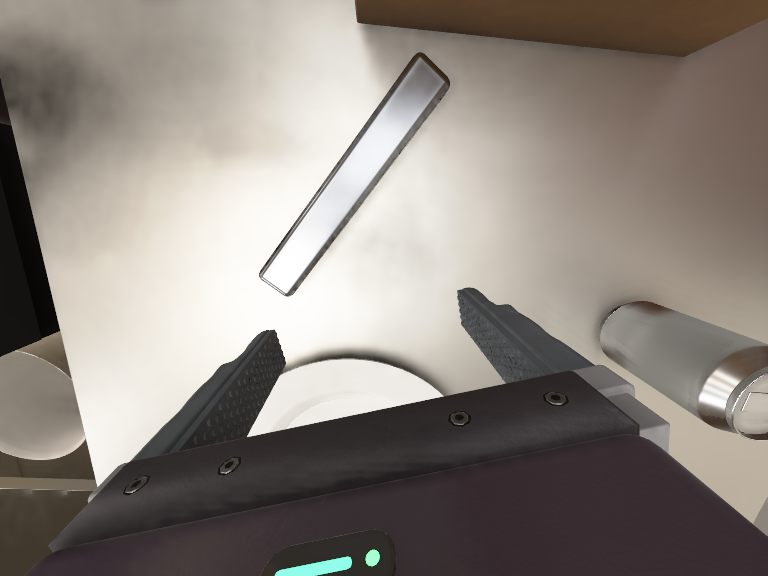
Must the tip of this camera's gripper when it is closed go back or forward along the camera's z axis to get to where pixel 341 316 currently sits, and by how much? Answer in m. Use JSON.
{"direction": "forward", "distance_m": 0.107}

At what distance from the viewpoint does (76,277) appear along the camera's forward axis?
0.273m

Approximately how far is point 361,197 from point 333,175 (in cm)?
2.8

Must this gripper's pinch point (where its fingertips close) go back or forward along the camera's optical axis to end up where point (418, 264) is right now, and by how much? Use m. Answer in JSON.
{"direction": "forward", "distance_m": 0.095}

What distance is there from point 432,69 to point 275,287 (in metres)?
0.211

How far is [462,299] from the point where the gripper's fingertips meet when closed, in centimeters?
5.7

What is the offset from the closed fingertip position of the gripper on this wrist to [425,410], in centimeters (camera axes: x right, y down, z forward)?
(1.8, 0.4, -11.5)

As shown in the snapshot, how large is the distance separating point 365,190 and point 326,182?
0.032 meters

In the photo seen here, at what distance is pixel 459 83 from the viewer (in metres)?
0.240

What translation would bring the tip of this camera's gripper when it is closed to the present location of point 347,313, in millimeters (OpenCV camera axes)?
(-27, 1, 107)

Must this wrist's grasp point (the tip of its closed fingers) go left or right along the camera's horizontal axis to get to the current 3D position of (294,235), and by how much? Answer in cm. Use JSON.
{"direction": "left", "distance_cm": 6.6}

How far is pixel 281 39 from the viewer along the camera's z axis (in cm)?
22.9

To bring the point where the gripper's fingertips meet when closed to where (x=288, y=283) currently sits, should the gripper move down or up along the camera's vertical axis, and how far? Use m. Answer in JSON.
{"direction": "up", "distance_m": 0.028}

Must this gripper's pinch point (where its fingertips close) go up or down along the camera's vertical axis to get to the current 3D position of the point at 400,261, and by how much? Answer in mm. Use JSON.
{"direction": "up", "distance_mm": 48}

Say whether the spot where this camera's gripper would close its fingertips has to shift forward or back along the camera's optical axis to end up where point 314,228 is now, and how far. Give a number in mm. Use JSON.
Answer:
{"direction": "forward", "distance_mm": 66}

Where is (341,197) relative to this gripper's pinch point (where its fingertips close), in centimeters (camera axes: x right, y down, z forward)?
(-2.6, -9.7, 6.0)

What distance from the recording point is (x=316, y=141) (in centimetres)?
24.9

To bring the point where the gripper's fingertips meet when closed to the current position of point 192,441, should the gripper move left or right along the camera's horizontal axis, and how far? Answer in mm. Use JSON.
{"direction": "left", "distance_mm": 53}

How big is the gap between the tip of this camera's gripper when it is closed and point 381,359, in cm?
13.1

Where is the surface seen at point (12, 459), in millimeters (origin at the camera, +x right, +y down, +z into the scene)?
(-1645, 759, 1335)
